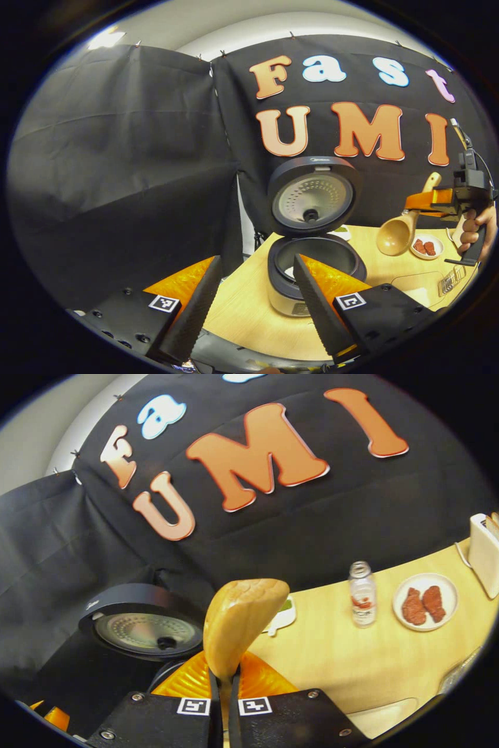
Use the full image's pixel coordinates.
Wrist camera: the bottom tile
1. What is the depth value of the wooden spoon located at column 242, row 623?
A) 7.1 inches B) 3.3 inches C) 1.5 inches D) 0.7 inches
B) 3.3 inches
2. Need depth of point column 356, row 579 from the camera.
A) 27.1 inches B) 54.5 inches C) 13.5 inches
C) 13.5 inches
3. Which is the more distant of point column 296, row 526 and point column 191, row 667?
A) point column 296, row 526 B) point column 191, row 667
A) point column 296, row 526
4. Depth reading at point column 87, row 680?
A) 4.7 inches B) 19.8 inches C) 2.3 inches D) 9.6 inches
B) 19.8 inches
